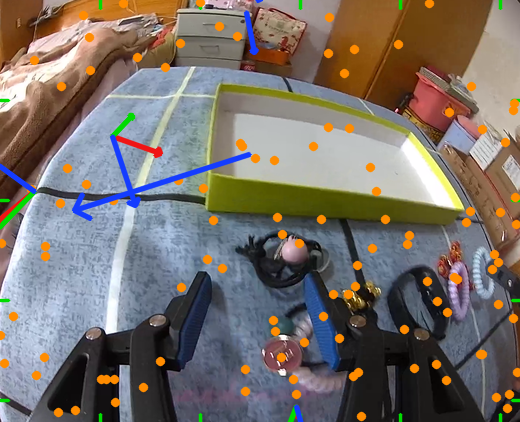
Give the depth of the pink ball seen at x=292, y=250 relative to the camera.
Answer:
around 12.5 cm
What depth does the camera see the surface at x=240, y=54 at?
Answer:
around 106.3 cm
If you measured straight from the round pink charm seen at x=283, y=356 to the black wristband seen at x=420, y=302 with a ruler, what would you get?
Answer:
around 12.7 cm
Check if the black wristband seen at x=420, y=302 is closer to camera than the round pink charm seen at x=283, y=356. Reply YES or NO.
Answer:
NO
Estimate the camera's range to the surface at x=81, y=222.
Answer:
around 11.7 cm
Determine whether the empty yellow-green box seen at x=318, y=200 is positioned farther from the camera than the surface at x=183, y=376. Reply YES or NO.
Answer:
YES
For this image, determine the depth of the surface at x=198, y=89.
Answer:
around 26.2 cm
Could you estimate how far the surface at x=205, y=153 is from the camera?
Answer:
around 18.5 cm
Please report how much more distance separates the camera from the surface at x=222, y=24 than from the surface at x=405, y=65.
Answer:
around 12.8 cm
